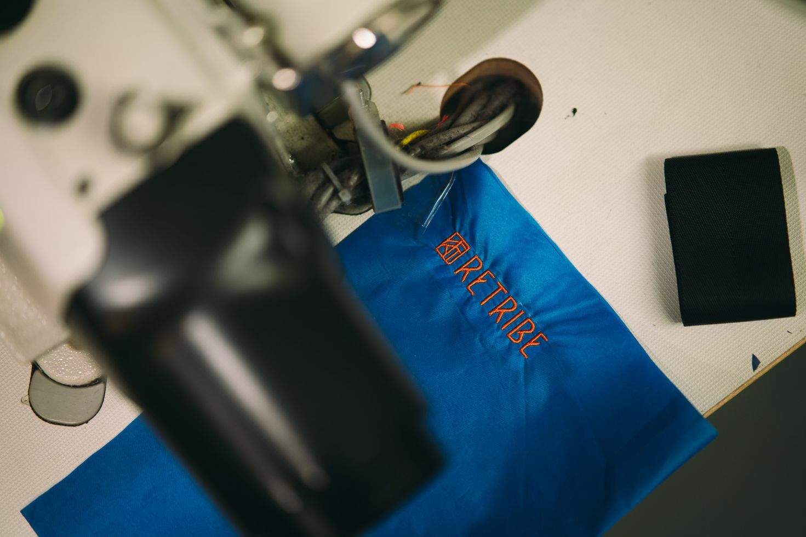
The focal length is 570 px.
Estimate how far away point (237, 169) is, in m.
0.205
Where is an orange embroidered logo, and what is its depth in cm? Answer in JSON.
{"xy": [499, 310], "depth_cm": 35.8}
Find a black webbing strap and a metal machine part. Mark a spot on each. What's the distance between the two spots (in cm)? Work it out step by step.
Black webbing strap: pixel (729, 237), depth ≈ 34.1 cm
Metal machine part: pixel (378, 167), depth ≈ 29.5 cm
Offset across the image ≈ 21.2 cm
Depth offset = 34.1 - 29.5 = 4.6 cm
Total distance = sqrt(offset across the image^2 + depth offset^2) = sqrt(21.2^2 + 4.6^2) = 21.7 cm
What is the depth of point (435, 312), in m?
0.360
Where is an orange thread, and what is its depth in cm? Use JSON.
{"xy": [434, 85], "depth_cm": 36.4}
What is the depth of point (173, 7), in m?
0.213
